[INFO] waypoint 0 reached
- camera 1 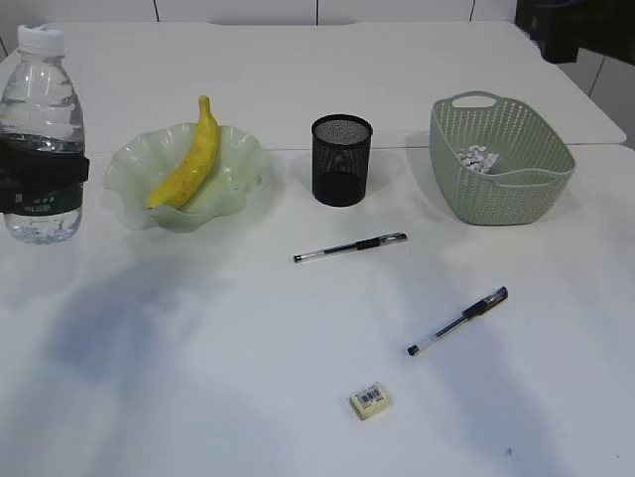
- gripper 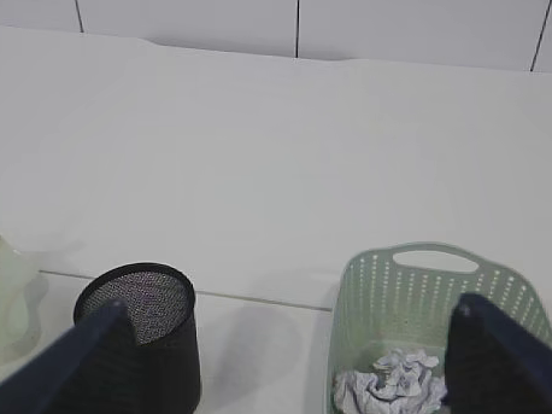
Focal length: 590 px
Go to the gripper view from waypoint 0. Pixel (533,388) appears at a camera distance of 83 millimeters.
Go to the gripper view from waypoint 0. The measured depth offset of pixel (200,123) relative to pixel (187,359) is 408 millimeters.
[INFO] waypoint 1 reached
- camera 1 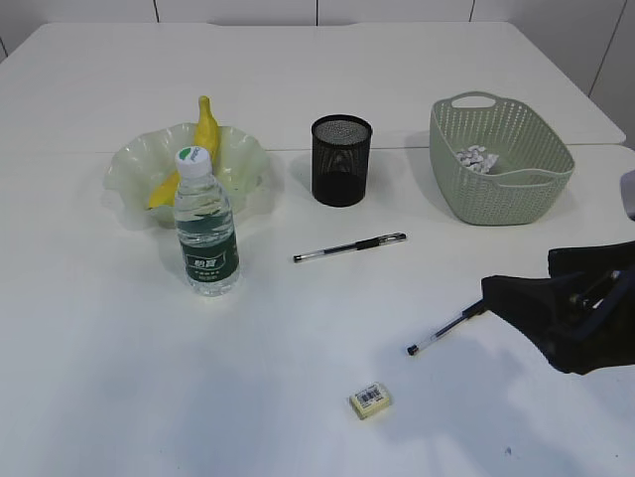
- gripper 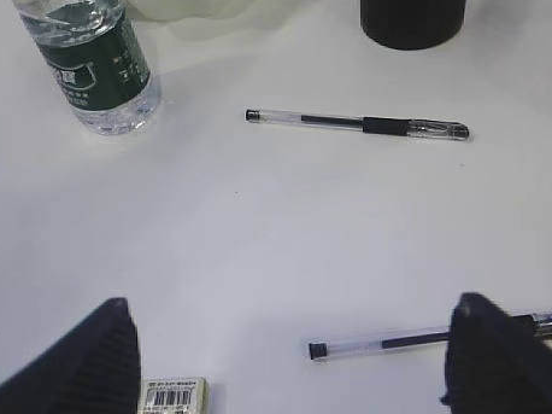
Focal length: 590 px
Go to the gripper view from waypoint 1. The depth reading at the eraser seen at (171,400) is 291 millimeters.
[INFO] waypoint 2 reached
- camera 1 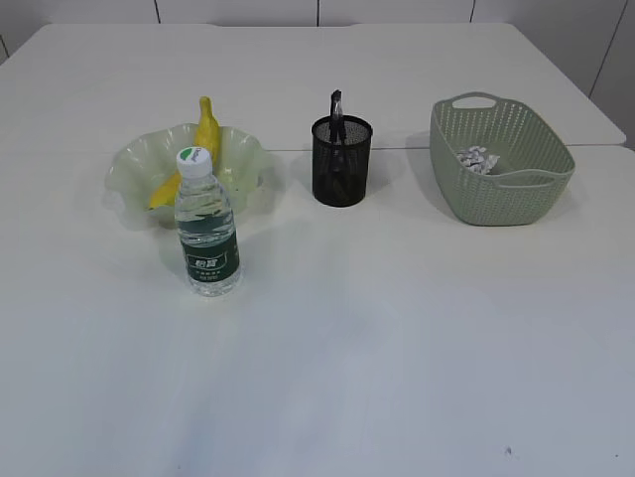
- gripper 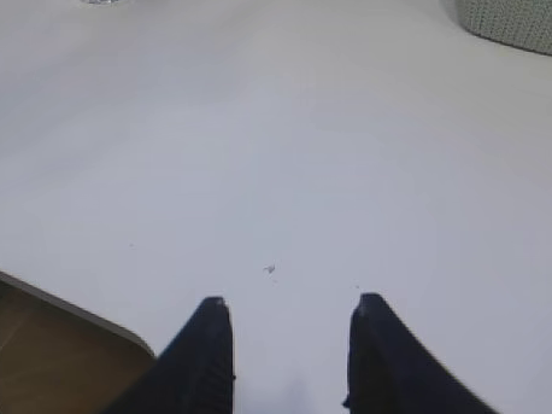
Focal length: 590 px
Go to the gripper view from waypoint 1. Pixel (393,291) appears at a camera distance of 323 millimeters.
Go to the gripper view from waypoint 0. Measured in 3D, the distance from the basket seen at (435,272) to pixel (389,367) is 86 millimeters.
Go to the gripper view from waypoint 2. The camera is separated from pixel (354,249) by 389 millimeters.
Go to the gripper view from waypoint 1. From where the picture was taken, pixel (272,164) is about 390 millimeters away.
